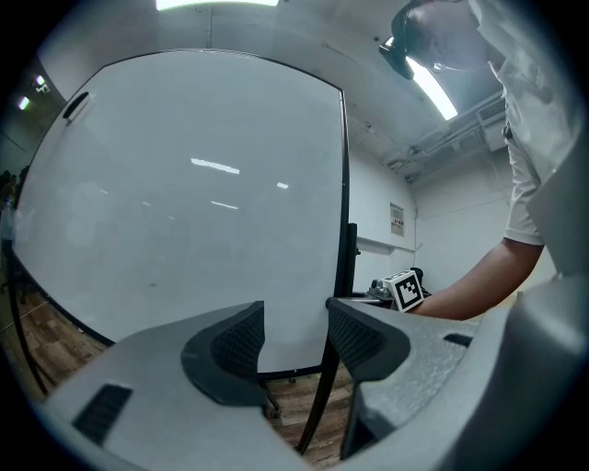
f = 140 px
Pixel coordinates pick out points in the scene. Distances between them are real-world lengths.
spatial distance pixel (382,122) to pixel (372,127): 26.8 centimeters
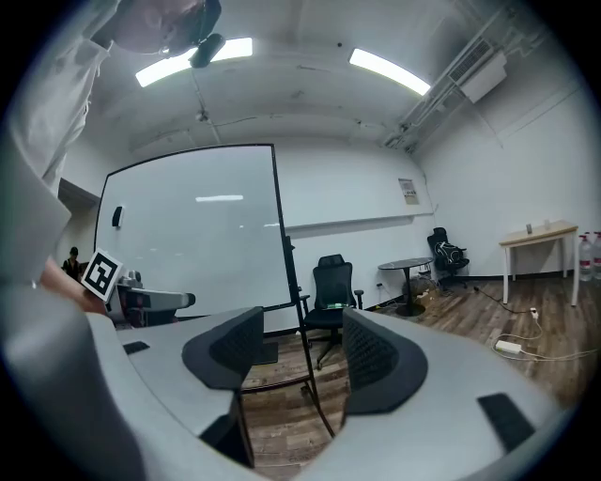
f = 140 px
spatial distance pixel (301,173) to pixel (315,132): 94.7 centimeters
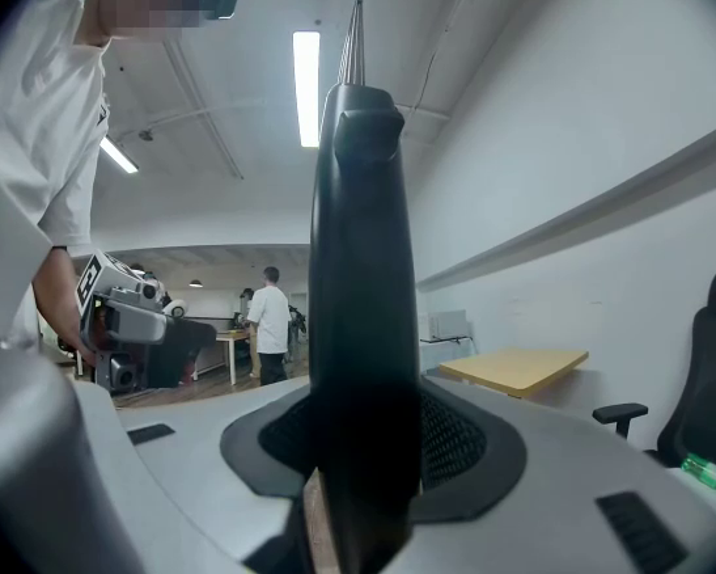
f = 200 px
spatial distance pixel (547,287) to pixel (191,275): 761.6 centimeters
